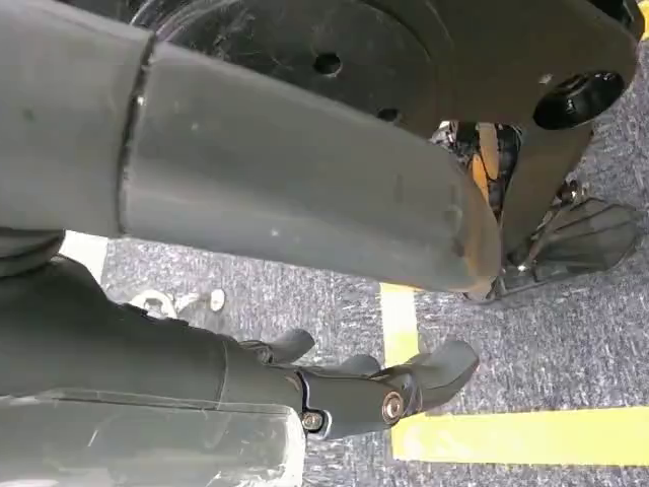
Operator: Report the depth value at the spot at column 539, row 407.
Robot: 58.0 centimeters.
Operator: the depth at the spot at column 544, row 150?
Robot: 31.7 centimeters.
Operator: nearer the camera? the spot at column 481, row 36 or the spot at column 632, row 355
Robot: The spot at column 481, row 36.
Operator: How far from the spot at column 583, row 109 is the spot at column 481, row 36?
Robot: 11.7 centimeters.
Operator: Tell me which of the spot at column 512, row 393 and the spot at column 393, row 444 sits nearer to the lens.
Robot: The spot at column 512, row 393.
